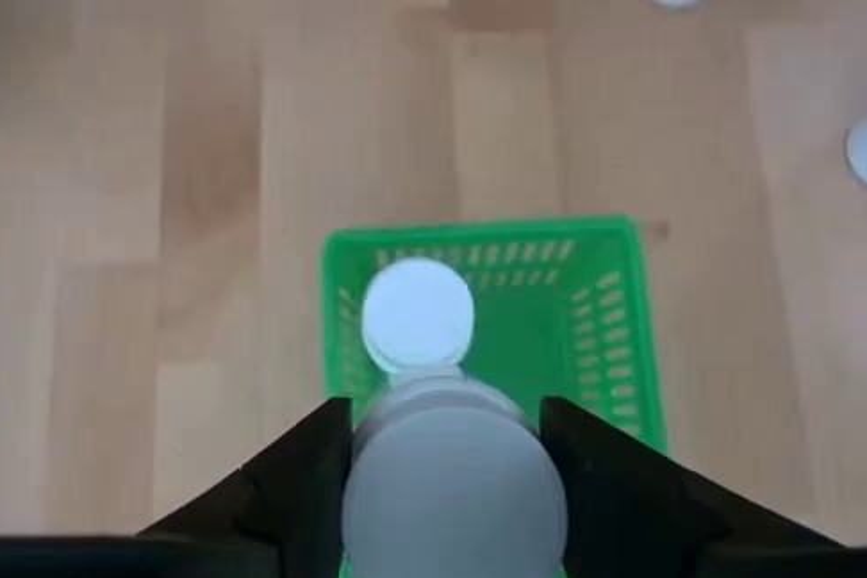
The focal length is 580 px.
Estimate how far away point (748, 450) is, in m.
0.241
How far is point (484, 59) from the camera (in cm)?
27.9
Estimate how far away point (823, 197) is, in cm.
25.9
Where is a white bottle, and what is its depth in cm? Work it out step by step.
Pixel: (455, 509)
Edges: (355, 438), (547, 457)
Size in the image = √((547 − 355)² + (457 − 438)²) = 193 px
Real size ≈ 3.1 cm
Depth = focal length × real size ÷ size in the image = 580 × 3.1 ÷ 193 = 9.3 cm
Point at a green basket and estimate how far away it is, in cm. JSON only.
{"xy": [550, 270], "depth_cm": 23.5}
